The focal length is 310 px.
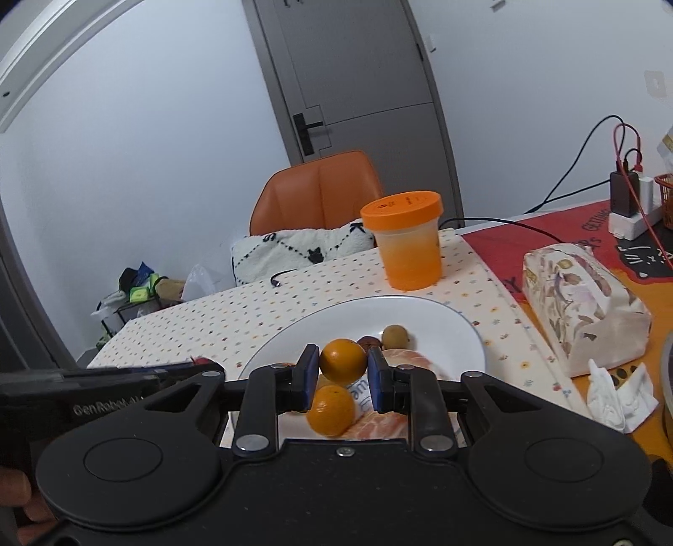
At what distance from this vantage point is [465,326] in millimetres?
244

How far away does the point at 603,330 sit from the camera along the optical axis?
0.570 ft

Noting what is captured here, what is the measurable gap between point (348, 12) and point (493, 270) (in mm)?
1712

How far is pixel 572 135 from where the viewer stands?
63.6 centimetres

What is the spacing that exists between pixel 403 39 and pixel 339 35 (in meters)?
0.353

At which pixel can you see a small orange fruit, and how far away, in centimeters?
(343, 361), 13.1 centimeters

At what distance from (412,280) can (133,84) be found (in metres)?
2.050

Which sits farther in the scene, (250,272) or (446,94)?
(446,94)

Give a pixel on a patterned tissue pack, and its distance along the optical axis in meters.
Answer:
(585,307), 0.187 meters

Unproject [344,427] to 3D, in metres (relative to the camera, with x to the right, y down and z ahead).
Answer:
(-0.001, 0.109, 0.211)

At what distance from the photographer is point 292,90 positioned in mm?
1455

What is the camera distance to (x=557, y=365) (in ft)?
0.687

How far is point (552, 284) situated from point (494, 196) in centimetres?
123.5

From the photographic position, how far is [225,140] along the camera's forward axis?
5.098 feet

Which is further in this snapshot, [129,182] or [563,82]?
[129,182]

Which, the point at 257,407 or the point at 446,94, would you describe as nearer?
the point at 257,407

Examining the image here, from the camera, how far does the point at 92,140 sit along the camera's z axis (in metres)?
1.420

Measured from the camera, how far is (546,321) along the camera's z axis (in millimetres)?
244

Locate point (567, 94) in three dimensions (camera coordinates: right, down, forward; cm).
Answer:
(59.9, -49.7, 58.0)
